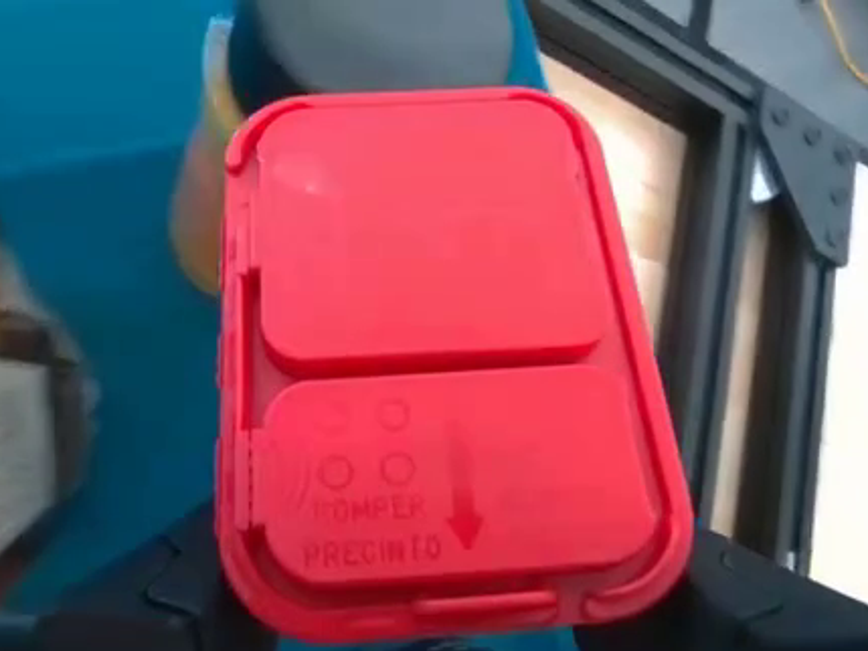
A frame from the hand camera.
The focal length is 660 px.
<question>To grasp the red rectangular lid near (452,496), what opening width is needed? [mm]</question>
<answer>roughly 48mm</answer>
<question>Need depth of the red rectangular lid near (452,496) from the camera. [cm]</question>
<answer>Roughly 6.5cm from the viewpoint.</answer>
